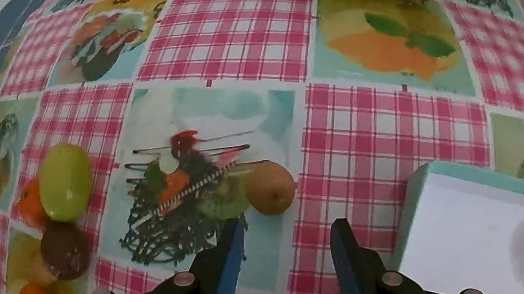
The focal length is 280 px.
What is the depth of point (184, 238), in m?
0.145
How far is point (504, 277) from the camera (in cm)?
11.9
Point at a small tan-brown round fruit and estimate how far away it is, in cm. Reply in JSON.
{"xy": [268, 186], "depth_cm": 13.5}
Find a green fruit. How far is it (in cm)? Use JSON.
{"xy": [65, 175], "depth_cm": 12.9}
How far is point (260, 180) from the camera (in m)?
0.138
